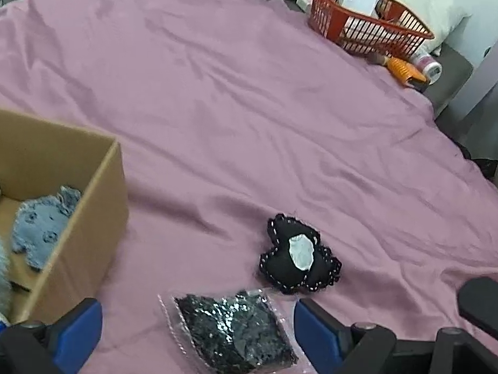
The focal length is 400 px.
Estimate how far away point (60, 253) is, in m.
0.18
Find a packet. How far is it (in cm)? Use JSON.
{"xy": [232, 335], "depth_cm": 22.9}
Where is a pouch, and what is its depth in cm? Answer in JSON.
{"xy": [299, 254], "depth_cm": 28.0}
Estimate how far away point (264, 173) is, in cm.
35.5
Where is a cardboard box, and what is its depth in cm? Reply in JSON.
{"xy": [92, 222], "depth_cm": 21.1}
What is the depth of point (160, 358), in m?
0.24
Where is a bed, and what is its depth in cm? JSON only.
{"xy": [205, 77], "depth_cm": 42.0}
